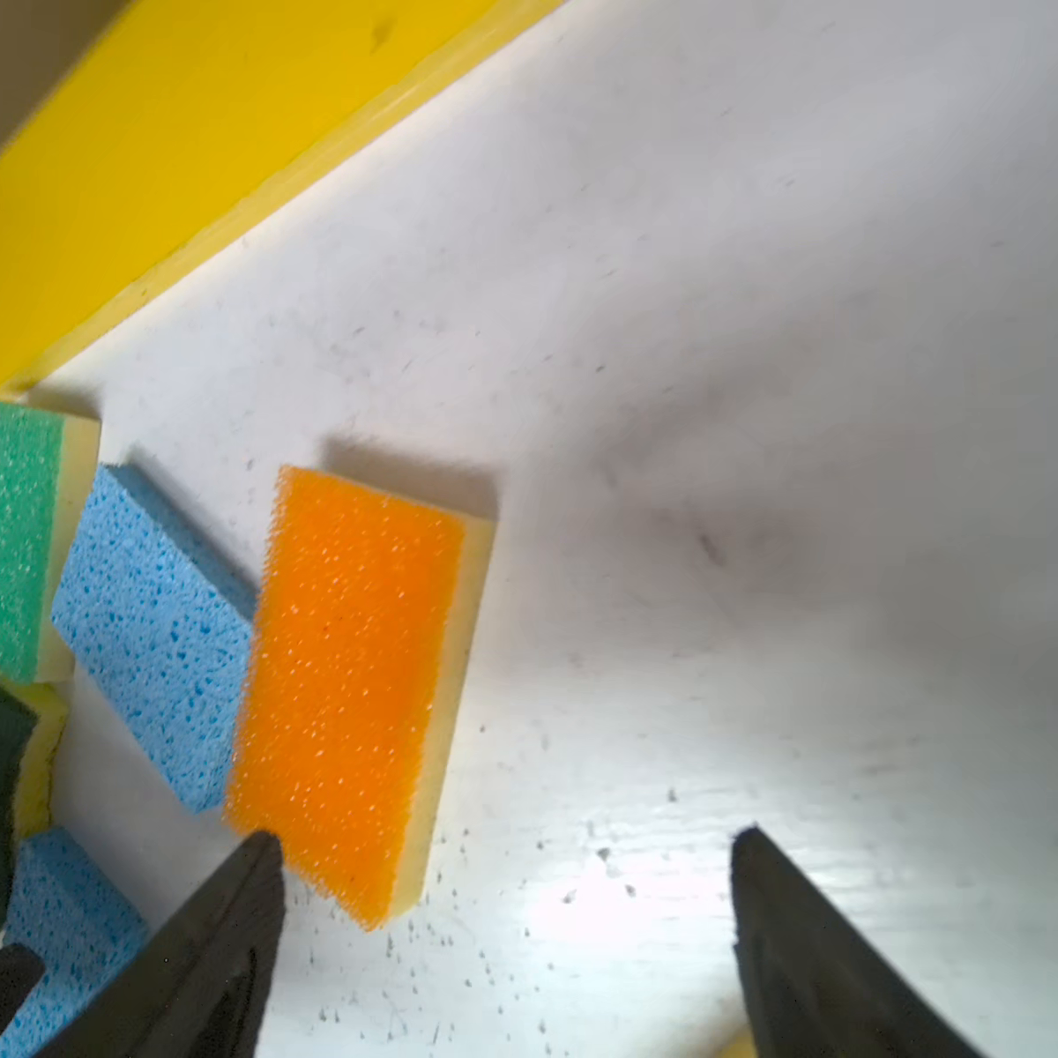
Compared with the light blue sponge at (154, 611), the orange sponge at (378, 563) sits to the right in the photo.
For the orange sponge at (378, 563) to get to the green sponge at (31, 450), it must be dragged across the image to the left.
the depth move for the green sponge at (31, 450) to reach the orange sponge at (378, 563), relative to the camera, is closer
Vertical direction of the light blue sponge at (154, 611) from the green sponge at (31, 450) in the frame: down
